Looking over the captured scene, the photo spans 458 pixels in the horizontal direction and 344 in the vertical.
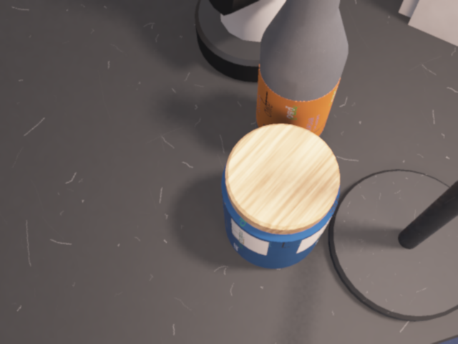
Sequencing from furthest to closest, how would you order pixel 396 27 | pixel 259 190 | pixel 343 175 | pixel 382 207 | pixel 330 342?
pixel 396 27, pixel 343 175, pixel 382 207, pixel 330 342, pixel 259 190

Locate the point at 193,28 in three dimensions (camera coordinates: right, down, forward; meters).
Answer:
(-0.037, -0.150, 0.518)

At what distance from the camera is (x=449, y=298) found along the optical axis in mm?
394

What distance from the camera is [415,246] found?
0.401 metres

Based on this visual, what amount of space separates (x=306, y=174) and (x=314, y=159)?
1.2 cm

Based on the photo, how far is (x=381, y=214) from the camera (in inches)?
16.62

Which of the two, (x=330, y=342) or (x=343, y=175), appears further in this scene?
(x=343, y=175)

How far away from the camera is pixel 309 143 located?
0.338 metres

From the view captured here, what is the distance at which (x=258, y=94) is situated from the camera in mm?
387

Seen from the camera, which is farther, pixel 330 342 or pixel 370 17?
pixel 370 17

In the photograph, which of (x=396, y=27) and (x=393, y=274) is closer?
(x=393, y=274)

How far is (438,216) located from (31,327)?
0.326 meters

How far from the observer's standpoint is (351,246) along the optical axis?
41.2cm

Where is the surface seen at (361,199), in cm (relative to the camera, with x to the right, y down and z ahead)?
(11.4, 2.4, 42.8)

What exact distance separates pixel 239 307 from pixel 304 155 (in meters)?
0.149

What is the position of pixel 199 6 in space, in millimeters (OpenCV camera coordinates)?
(-29, -162, 485)

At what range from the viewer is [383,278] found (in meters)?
0.402

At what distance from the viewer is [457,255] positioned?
40.7cm

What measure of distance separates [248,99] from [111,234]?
0.181m

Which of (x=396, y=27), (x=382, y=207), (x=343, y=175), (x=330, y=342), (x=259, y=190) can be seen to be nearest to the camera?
(x=259, y=190)

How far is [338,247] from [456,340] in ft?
3.411

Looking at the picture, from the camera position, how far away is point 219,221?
43.7 cm

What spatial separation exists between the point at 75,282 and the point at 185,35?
267 mm
